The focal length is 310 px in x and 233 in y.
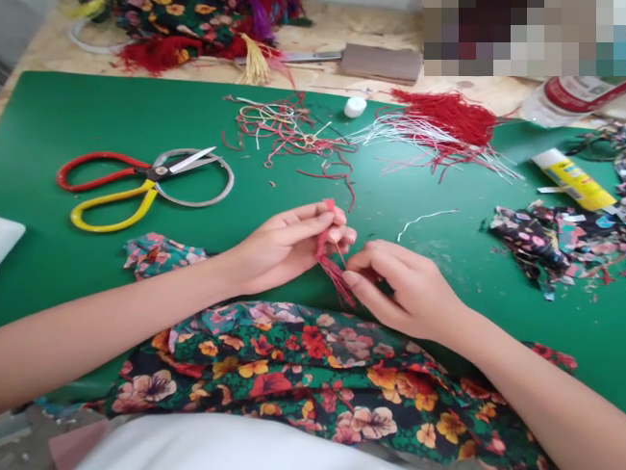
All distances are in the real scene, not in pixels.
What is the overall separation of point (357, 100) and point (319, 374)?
346 mm

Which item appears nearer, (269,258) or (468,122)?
(269,258)

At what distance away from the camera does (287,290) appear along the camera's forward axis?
0.949 ft

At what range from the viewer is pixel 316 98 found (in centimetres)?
33.0

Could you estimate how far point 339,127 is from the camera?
12.93 inches

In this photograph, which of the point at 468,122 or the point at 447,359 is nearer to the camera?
the point at 447,359

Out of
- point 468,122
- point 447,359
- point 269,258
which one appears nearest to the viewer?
point 269,258

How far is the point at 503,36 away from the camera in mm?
353

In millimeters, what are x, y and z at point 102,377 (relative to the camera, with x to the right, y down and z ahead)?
(-182, 163, 266)

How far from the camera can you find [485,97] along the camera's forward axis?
358mm

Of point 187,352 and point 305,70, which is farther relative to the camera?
point 305,70

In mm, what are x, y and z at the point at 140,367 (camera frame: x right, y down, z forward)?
(-149, 150, 267)

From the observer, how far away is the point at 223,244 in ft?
0.966

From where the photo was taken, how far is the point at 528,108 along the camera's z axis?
350 mm

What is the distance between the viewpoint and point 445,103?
1.106ft

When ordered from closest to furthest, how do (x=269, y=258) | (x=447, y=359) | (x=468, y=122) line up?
(x=269, y=258)
(x=447, y=359)
(x=468, y=122)

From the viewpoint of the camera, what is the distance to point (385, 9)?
1.212ft

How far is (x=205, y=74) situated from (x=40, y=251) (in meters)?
0.305

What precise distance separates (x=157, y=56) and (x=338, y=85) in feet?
0.691

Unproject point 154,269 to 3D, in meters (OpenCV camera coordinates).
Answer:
(-0.146, 0.041, 0.274)

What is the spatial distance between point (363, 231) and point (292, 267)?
8.8 centimetres

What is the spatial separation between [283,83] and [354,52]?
0.097 metres

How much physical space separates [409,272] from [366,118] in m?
0.233
